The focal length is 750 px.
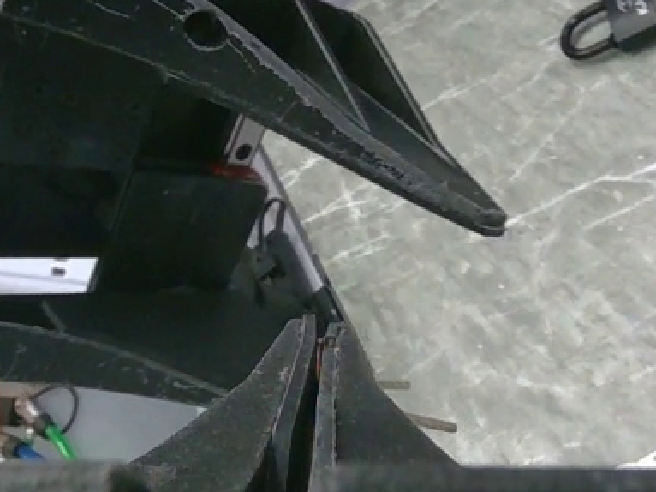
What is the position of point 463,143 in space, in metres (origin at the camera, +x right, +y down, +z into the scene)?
(0.107, -0.081, 0.581)

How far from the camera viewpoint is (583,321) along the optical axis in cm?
47.2

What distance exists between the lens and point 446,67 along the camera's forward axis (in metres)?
0.621

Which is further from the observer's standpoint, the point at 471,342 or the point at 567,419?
the point at 471,342

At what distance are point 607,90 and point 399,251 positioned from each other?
0.194 meters

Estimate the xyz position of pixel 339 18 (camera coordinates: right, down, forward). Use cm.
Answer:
(0.3, -6.4, 20.7)

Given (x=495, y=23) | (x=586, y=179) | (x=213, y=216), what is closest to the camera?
(x=213, y=216)

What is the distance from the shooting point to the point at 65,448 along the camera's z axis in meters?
0.768

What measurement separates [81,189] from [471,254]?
1.248ft

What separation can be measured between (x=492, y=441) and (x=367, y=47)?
34.6 centimetres

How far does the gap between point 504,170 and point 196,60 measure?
1.373ft

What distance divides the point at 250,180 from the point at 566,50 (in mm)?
389

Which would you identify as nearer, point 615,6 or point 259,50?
point 259,50

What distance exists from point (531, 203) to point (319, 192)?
0.691 ft

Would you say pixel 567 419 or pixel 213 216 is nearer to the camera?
pixel 213 216

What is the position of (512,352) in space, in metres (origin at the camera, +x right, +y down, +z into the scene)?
(0.125, 0.071, 0.497)

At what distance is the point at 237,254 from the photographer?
235 millimetres

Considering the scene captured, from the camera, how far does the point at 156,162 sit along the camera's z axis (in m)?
0.209

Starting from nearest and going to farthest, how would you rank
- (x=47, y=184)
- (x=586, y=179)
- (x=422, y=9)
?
(x=47, y=184)
(x=586, y=179)
(x=422, y=9)

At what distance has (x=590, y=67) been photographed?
20.89 inches

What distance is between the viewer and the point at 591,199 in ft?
1.625

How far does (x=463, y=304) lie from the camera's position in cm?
53.3

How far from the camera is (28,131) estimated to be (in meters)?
0.177
